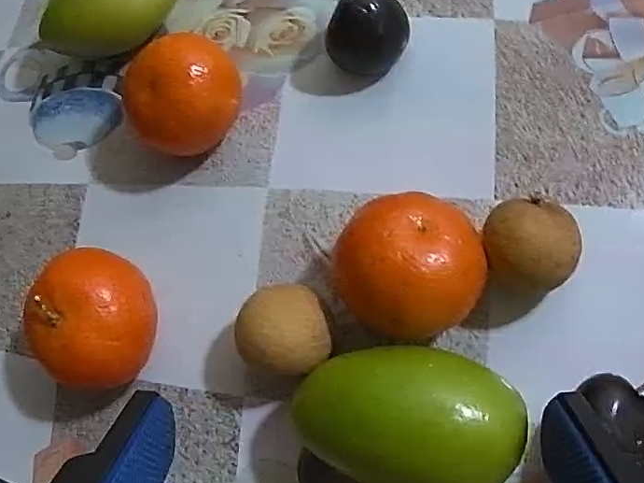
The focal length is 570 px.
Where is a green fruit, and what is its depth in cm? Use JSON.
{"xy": [426, 425], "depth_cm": 12.0}
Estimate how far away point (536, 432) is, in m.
0.146
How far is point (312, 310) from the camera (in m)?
0.143
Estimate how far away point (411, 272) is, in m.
0.130
